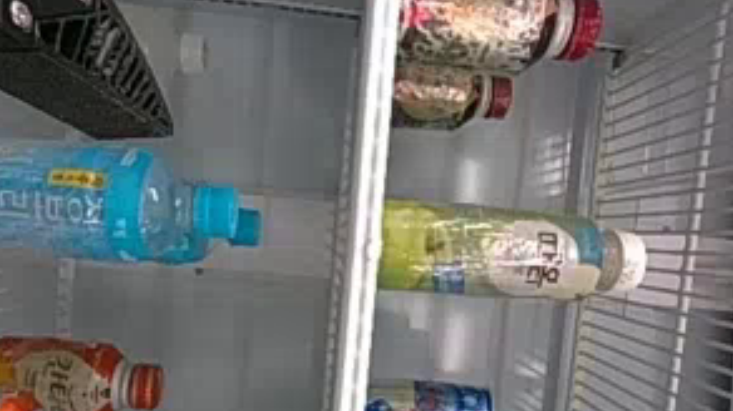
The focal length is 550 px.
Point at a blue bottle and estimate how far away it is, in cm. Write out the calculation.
Position in the image: (69, 201)
Opposite edges: (71, 257), (78, 147)
Size in pixels = sqrt((78 - 71)^2 + (257 - 147)^2) = 110 px
True size: about 6.0 cm
Distance from the camera = focal length * true size / size in pixels = 550 * 6.0 / 110 = 30.0 cm
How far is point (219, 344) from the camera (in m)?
0.606
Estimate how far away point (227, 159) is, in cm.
58.5
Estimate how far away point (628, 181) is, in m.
0.539
